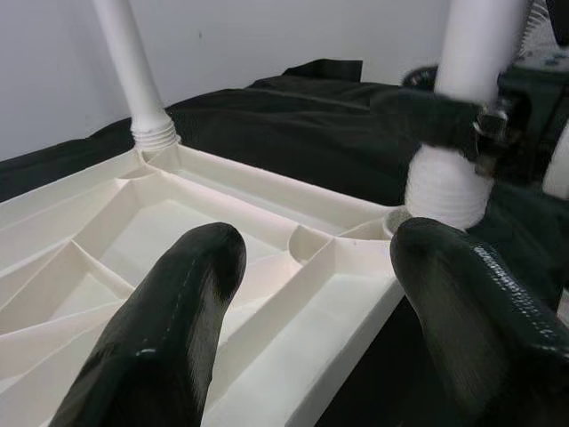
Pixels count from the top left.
[request] Tell me by how much the spot at (x=482, y=191) is farther from the camera than the spot at (x=547, y=175).
[reply] 0.057 metres.
[request] At what distance from the camera does the spot at (x=181, y=173) appear?
[reply] 0.398 metres.
[request] The spot at (x=276, y=354) is how far from the camera?
[reply] 0.185 metres.
[request] So is the spot at (x=35, y=309) further from the camera than 0.42 metres, would you say?
[reply] No.
